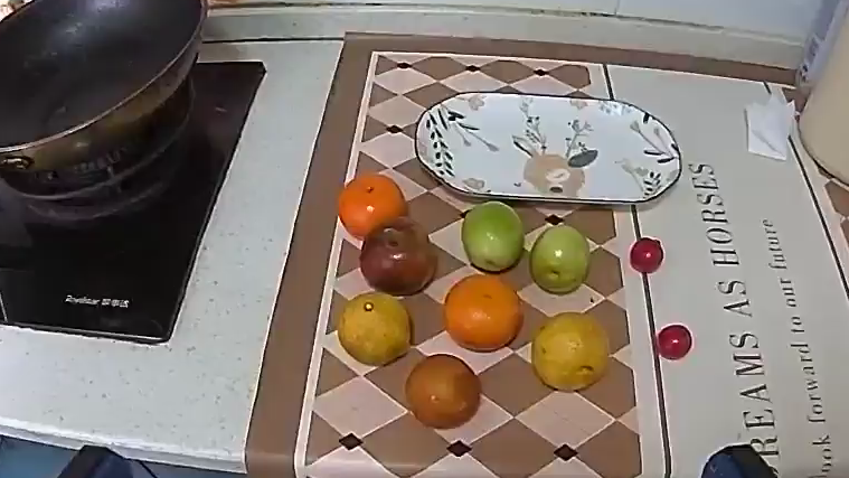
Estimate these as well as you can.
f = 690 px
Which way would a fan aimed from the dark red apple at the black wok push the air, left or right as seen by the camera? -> left
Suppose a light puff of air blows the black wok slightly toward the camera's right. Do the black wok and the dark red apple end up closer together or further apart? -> closer together
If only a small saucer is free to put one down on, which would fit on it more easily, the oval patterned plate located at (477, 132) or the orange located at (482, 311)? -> the orange
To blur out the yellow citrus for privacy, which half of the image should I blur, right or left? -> right
